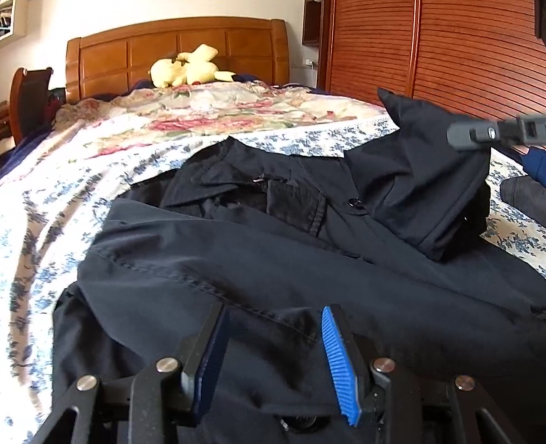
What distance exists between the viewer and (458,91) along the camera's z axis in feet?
2.497

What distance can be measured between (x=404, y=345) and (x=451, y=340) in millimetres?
39

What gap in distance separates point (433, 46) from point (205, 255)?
113.5 centimetres

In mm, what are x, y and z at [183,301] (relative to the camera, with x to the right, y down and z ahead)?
(-62, 54, 178)

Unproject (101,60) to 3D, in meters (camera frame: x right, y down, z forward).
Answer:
(-1.043, -1.006, 1.249)

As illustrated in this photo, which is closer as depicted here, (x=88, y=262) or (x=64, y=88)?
(x=88, y=262)

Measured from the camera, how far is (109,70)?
1.295 meters

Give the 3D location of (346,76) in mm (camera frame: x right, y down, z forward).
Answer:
(405, -815, 1368)

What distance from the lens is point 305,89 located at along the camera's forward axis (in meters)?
1.494

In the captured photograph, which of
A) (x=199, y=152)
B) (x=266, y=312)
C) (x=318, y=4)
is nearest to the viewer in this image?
(x=266, y=312)

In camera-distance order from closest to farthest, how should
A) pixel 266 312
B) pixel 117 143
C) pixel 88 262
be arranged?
pixel 266 312, pixel 88 262, pixel 117 143

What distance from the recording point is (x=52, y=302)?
19.9 cm

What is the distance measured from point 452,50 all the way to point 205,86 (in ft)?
3.906

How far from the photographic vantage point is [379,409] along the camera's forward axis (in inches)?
2.29

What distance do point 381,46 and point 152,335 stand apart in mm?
1402

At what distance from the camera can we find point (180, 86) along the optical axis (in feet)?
4.305

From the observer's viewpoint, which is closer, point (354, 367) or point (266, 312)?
point (354, 367)

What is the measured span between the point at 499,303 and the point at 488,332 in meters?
0.065

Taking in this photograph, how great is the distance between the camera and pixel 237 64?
5.216 ft

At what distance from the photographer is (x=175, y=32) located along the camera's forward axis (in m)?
1.369

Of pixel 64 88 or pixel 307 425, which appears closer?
pixel 307 425

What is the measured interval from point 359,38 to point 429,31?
1.572ft

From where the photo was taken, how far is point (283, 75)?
5.725ft
